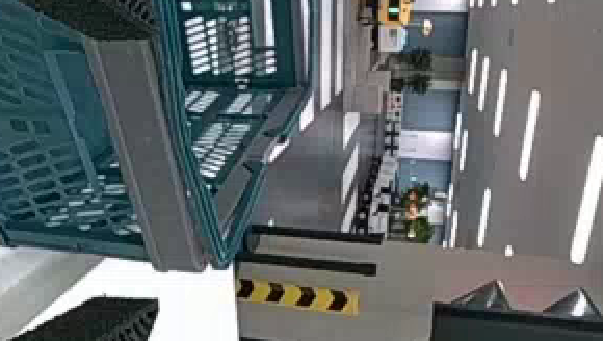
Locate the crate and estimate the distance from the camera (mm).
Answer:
(132, 144), 239 mm

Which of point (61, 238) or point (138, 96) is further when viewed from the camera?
point (61, 238)

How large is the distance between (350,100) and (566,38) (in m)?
2.92

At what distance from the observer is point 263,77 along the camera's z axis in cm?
51.3

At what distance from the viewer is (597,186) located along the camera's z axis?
3751mm

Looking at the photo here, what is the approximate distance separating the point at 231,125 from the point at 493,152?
28.341 ft

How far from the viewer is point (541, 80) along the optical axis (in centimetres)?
574.2

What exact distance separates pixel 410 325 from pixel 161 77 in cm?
258.2

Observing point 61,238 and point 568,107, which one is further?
point 568,107

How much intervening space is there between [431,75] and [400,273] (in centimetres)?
1116.8

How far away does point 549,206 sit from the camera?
499.6 centimetres

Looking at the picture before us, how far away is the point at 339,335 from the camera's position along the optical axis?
2.66m

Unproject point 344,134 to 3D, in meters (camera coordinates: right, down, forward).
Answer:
(0.664, -0.562, 6.940)

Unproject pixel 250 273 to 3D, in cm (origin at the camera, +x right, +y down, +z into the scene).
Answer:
(-31.1, 63.6, 281.2)

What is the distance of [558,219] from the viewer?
4.67m

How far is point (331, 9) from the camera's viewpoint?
5.13 m

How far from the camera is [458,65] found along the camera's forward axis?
1269.0 cm

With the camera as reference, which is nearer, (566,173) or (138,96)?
(138,96)
